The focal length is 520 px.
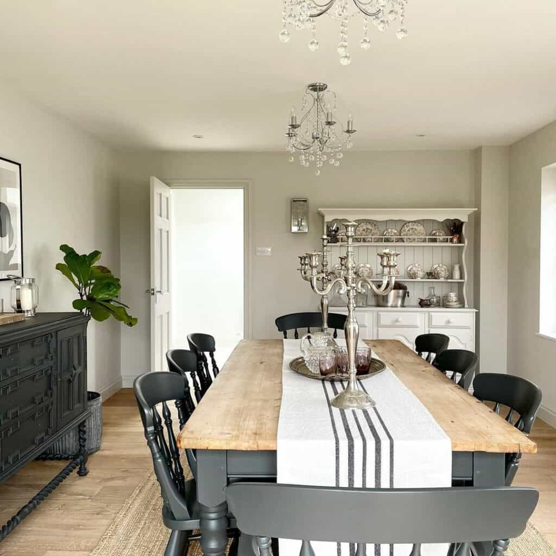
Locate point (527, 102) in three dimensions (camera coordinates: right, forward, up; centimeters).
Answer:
(179, 377, 126)

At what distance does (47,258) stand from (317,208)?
2.69 metres

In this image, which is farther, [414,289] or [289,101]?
[414,289]

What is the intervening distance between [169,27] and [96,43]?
17.8 inches

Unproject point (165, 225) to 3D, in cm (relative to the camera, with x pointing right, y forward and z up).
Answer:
(-116, 540, 54)

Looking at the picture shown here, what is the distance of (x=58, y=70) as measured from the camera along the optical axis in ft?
10.3

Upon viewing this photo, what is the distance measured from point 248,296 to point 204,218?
2477 millimetres

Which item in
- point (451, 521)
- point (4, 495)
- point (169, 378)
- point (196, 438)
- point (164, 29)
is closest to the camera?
point (451, 521)

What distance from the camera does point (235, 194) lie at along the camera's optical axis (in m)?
7.65

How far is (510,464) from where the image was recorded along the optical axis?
1.77m

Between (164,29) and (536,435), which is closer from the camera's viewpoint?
(164,29)

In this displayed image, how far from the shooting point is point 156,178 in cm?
489

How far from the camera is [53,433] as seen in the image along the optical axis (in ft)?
9.75

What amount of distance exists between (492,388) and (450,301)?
315 cm

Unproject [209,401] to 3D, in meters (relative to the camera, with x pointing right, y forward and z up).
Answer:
(-0.26, 2.03, -0.48)

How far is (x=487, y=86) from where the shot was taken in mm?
3414

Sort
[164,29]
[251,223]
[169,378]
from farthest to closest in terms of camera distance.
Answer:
[251,223]
[164,29]
[169,378]

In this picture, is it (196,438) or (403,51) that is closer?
(196,438)

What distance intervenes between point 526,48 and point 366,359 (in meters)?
1.89

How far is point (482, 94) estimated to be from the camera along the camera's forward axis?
11.7 feet

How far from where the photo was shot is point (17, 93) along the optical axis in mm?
3533

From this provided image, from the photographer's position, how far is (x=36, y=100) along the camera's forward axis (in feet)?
12.2

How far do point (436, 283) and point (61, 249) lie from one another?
12.0 feet
